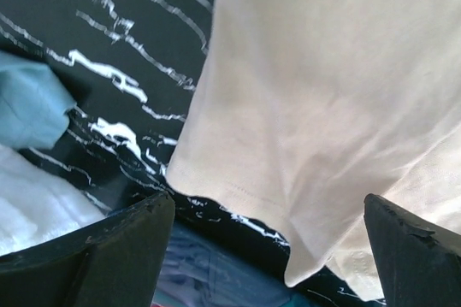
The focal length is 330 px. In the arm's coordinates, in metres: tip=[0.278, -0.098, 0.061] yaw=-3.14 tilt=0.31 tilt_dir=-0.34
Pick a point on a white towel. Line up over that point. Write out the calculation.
White towel: pixel (363, 68)
Where the gripper would land: (293, 140)
Offset right in the picture: about 0.028 m
Offset up in the picture: about 0.045 m
Picture right, in the arm's axes = (cos(yaw), sin(yaw)) = (cos(-3.14), sin(-3.14)) = (-1.000, -0.002)
Picture up, in the arm's axes = (-sin(yaw), cos(yaw)) = (0.002, -1.000)
Move = offset right * picture right + offset up * picture up = 0.028 * (-1.000, -0.002) + 0.045 * (0.002, -1.000) = (-0.028, -0.045) m
New position = tip + move = (0.278, -0.098) + (-0.028, -0.045) = (0.250, -0.143) m
Length of the move = sqrt((-0.028)^2 + (-0.045)^2) = 0.053 m
Lined up before the move (within 0.02 m)? 0.053 >= 0.02, so no
